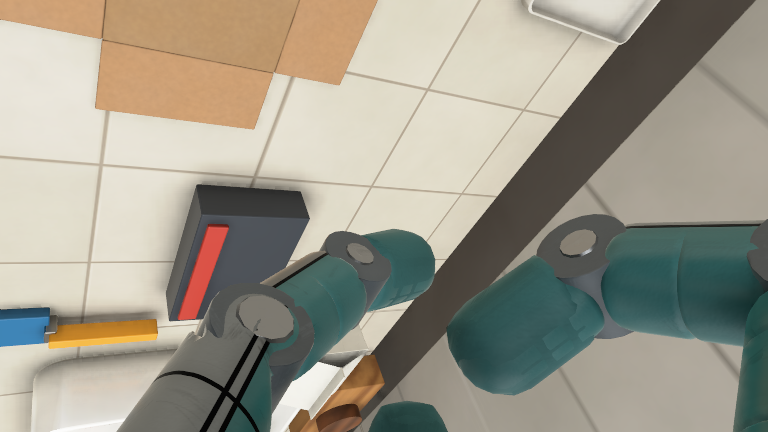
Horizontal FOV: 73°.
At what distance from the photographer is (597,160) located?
147.3 centimetres

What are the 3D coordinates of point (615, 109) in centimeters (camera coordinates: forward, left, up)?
(143.1, -63.9, 29.4)

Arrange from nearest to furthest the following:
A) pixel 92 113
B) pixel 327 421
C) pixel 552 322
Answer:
pixel 552 322 < pixel 92 113 < pixel 327 421

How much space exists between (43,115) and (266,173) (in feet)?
0.695

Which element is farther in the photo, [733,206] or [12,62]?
[733,206]

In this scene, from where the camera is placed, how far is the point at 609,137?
4.736 feet

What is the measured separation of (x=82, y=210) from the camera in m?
0.526

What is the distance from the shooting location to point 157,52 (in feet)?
1.395

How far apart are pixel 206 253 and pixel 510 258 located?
1.330m

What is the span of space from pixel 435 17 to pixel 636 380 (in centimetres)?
50.5

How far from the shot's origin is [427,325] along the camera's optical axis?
6.894 ft

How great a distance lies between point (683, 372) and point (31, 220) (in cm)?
72.7

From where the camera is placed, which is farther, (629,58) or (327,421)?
(629,58)

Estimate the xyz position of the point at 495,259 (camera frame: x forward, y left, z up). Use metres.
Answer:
(1.795, -0.386, -0.150)

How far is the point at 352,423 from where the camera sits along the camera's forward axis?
1.057m

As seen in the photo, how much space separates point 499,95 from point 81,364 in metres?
0.654

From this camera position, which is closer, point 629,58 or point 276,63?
point 276,63

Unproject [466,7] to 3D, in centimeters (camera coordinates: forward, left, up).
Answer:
(49.9, -7.9, 20.1)

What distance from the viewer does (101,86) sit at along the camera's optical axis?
1.413 feet

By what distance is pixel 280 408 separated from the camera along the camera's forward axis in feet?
3.046

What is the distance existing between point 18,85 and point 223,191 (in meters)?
0.204

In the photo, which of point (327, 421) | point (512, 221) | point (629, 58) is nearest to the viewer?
point (327, 421)

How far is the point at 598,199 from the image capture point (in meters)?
0.709
